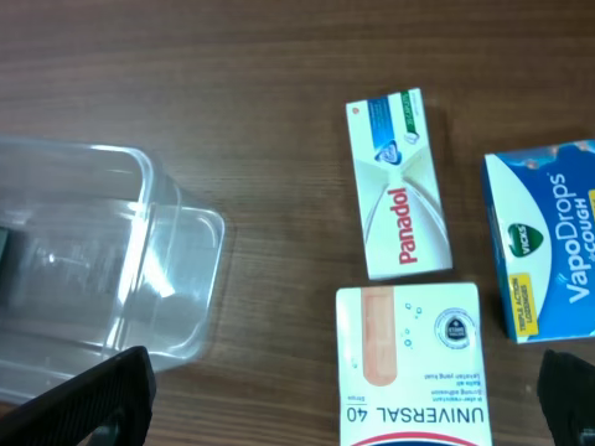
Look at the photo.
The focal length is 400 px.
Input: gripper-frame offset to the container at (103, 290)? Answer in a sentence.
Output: The hand-frame displacement from the fingertips to the container at (103, 290) is 19.2 cm to the left, 10.1 cm down and 17.9 cm forward.
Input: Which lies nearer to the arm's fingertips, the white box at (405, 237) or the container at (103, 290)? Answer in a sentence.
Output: For the white box at (405, 237) versus the container at (103, 290), the item nearer the tool tip is the white box.
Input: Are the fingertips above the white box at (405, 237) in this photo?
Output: No.
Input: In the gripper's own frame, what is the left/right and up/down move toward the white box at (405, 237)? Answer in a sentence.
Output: The alignment correction needed for the white box at (405, 237) in the end effector's frame is 2.9 cm to the right and 4.1 cm down.
